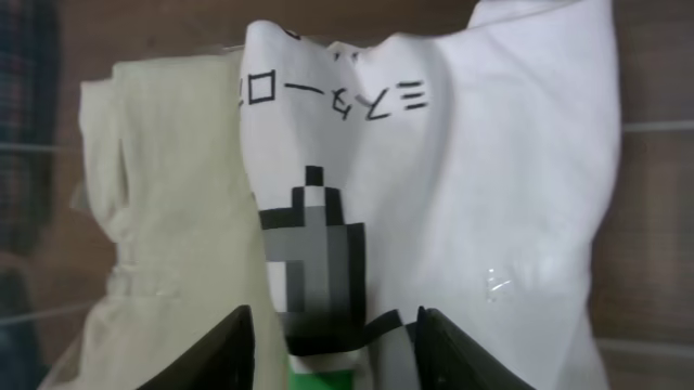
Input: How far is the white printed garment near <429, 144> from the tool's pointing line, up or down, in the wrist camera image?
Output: Up by 34 mm
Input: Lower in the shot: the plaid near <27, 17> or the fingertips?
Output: The fingertips
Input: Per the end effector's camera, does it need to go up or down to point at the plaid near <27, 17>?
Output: Up
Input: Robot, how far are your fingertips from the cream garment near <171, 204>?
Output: 106 mm
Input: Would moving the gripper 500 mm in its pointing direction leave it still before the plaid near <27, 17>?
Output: No
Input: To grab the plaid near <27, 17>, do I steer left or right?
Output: Left
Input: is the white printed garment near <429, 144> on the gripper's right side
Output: Yes
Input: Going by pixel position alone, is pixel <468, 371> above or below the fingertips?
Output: Below
